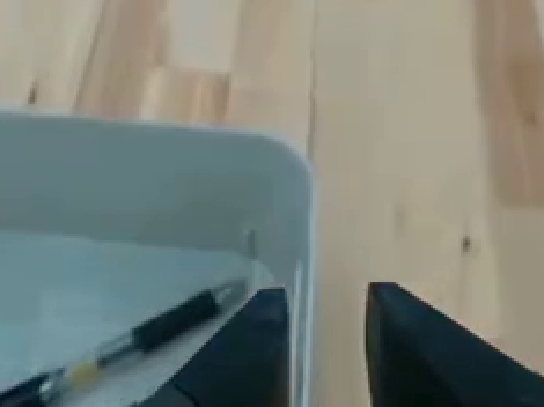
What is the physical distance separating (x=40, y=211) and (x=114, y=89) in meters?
0.101

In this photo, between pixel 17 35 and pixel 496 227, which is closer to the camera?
pixel 496 227

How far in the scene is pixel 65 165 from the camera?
0.998 ft

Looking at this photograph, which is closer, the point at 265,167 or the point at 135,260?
the point at 265,167

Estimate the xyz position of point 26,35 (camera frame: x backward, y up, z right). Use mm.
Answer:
(-423, 96, -140)

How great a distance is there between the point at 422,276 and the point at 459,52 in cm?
15.3

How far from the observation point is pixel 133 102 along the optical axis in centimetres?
39.8

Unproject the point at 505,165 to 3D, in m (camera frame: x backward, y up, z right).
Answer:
(-0.388, 0.020, 0.120)

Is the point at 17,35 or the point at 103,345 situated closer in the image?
the point at 103,345

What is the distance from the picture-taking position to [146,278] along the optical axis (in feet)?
1.097

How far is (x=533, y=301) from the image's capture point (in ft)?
1.128

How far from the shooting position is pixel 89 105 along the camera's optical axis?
395mm

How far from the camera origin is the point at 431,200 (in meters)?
0.373

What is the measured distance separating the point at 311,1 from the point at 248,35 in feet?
0.161

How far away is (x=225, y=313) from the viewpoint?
32.6 cm

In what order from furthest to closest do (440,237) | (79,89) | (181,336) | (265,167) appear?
(79,89)
(440,237)
(181,336)
(265,167)

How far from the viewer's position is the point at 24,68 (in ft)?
1.340

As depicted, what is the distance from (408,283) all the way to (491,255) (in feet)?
0.145

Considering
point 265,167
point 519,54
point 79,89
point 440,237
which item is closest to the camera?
point 265,167

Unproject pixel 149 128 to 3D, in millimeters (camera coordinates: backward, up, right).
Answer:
(-286, 29, -47)

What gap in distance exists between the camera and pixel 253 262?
1.117 ft

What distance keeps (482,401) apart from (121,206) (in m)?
0.268

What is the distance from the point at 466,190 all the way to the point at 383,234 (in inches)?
2.04
